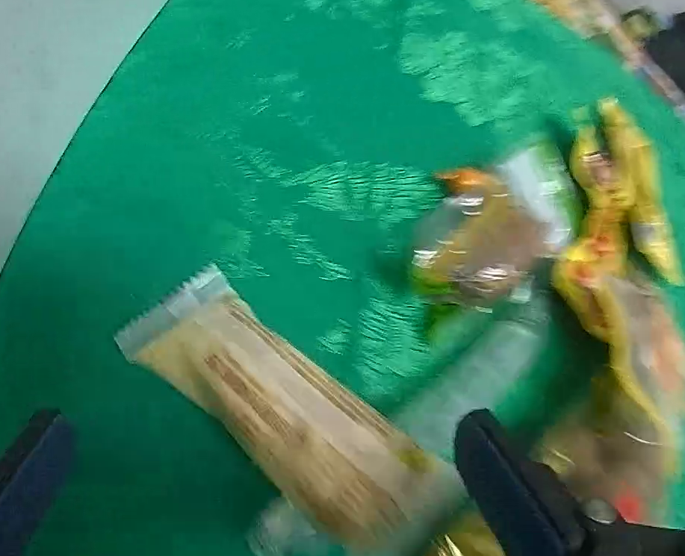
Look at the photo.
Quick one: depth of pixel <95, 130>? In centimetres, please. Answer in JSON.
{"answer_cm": 16.3}
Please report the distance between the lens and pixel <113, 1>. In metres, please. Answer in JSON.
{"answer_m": 0.144}
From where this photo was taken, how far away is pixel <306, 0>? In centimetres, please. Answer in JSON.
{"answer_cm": 25.5}
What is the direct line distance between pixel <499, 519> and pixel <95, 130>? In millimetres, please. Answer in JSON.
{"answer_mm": 192}
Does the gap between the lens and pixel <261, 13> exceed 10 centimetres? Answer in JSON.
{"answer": true}
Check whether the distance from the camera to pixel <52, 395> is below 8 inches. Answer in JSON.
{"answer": true}
